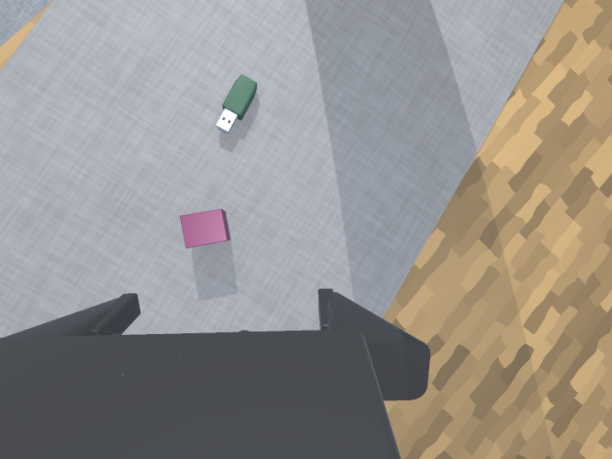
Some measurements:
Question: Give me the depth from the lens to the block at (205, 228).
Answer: 17.7 cm

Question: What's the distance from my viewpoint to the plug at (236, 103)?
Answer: 19.4 cm

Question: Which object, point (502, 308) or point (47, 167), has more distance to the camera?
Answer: point (502, 308)

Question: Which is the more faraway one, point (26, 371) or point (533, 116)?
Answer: point (533, 116)

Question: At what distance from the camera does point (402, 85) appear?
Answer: 22.0 cm

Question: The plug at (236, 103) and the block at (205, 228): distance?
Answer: 7.7 cm

